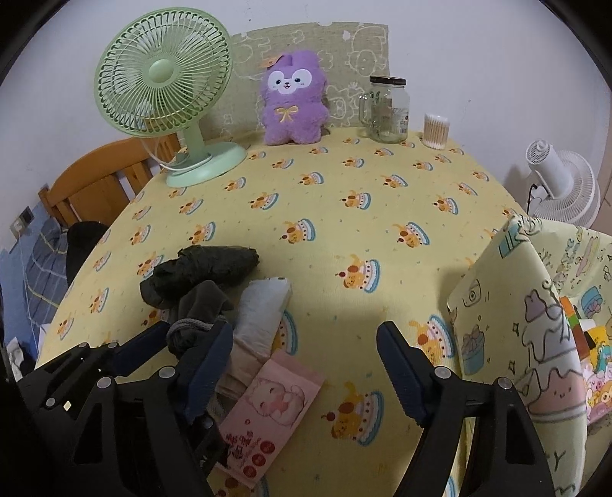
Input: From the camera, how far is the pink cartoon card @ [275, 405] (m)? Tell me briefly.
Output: Close to 0.122 m.
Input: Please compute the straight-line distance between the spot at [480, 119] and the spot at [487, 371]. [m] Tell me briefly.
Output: ~0.663 m
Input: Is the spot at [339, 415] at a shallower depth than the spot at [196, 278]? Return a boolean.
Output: true
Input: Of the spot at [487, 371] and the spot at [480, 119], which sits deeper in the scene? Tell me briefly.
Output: The spot at [480, 119], by depth.
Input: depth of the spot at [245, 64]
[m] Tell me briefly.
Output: Roughly 0.384 m.
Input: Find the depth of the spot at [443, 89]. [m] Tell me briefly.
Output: 0.378 m from the camera.
